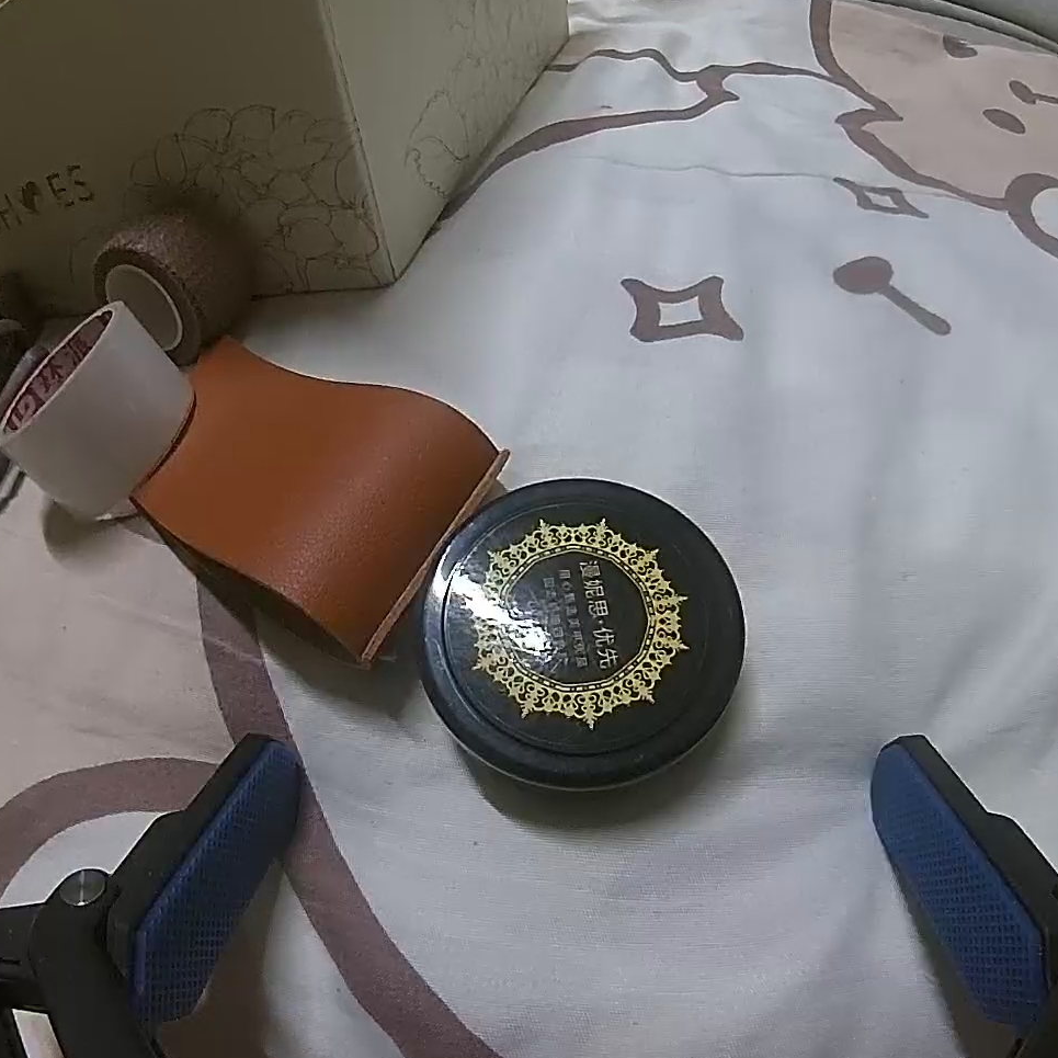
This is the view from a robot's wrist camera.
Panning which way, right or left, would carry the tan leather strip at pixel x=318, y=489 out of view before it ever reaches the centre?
right
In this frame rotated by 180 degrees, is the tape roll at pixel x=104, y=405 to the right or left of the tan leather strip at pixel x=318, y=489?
right
